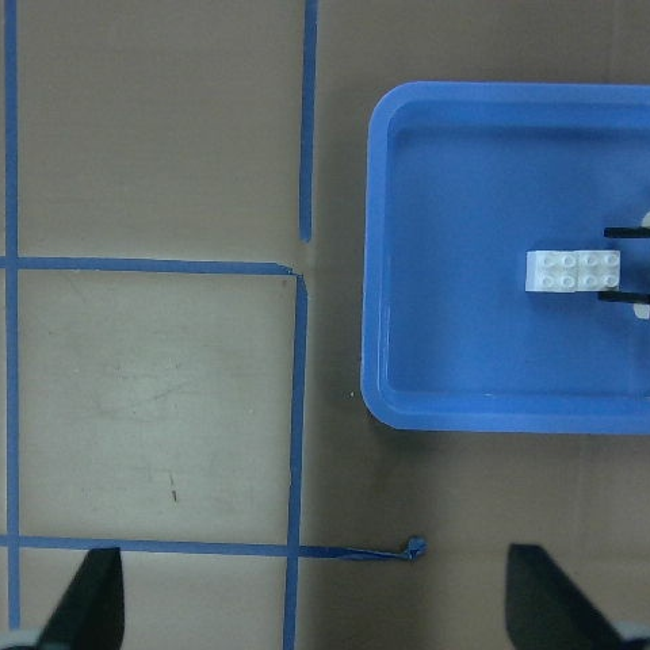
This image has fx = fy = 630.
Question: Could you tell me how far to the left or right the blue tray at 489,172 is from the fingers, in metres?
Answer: Right: 0.161 m

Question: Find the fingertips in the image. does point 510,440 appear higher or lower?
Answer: Higher

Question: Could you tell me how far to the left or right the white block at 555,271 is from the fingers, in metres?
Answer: Right: 0.208 m

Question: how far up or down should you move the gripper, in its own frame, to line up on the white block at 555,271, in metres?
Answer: Up: 0.063 m

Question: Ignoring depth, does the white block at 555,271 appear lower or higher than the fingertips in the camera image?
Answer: Higher

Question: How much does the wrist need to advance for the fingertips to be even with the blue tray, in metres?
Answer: 0.362 m

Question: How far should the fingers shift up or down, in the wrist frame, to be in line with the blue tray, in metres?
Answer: Up: 0.142 m

